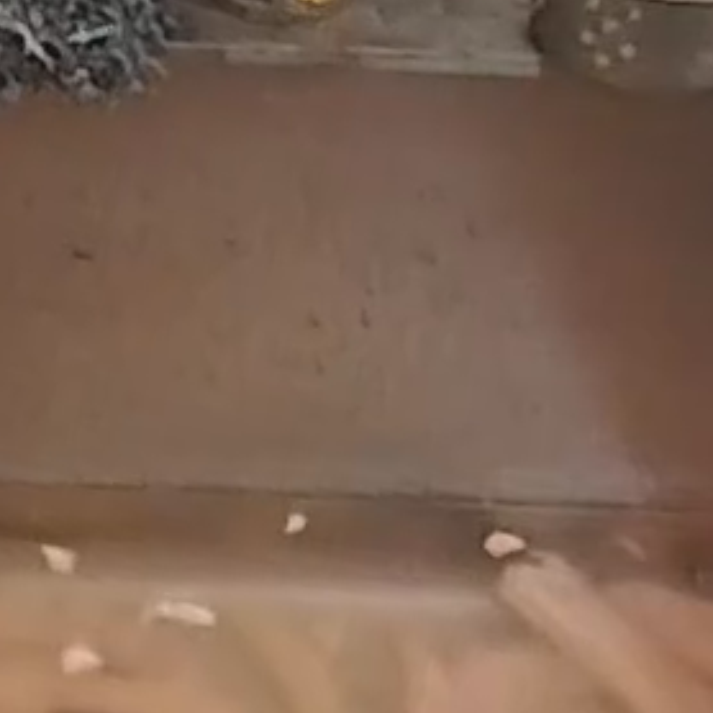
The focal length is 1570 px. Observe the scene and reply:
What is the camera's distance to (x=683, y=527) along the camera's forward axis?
1.961 feet

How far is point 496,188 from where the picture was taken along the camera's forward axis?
0.488 meters

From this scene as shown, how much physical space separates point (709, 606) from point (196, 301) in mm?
226

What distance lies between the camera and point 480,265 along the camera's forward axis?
1.667 feet

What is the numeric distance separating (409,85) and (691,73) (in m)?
0.079

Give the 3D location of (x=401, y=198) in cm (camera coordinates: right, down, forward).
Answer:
(1.4, -4.9, 49.1)

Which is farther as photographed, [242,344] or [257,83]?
[242,344]

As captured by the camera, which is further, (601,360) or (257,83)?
(601,360)

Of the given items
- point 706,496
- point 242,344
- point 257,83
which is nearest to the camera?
point 257,83

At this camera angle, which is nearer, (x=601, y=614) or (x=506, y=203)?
(x=506, y=203)

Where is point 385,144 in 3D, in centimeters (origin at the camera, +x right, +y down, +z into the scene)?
(0.9, -6.4, 47.7)

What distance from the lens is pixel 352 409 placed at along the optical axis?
551 millimetres

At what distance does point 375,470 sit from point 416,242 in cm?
10.7

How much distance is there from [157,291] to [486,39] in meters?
0.138

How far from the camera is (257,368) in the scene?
0.539m

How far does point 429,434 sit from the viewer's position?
561 millimetres

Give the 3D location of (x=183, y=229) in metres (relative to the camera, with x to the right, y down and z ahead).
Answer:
(-0.055, -0.041, 0.499)

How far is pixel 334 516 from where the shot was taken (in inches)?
23.58

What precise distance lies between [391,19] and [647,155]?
90 mm

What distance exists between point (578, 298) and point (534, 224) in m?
0.035

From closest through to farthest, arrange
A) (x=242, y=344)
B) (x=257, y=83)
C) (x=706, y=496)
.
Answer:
(x=257, y=83), (x=242, y=344), (x=706, y=496)

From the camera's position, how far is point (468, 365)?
1.765ft

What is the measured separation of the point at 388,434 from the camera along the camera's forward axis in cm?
56.1
